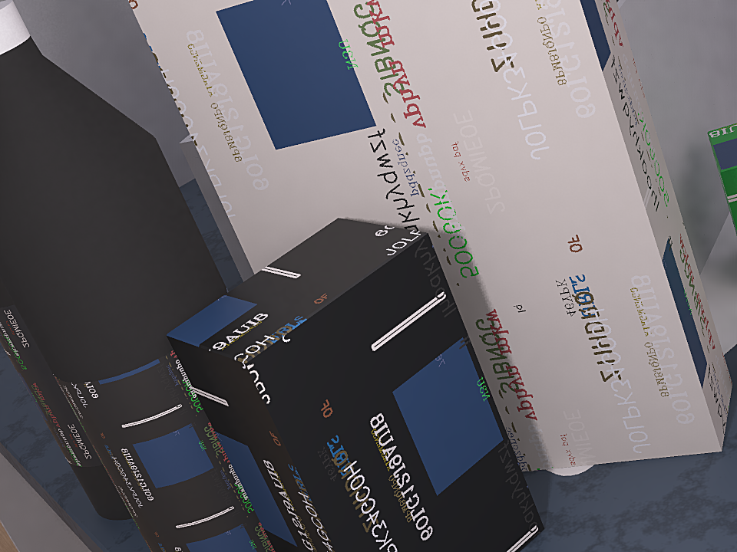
Depth reading at the box at (358, 402) (centimetres)?
55.2 centimeters
Checking: how far is the box at (358, 402) from the spot at (122, 520) (centimetres)?
28.4 centimeters
Which one's further back, the spot at (692, 231) or the spot at (152, 197)?
The spot at (692, 231)
I want to know how far the spot at (246, 191) is from the camera. Report lengths in centimetres.
63.8 centimeters
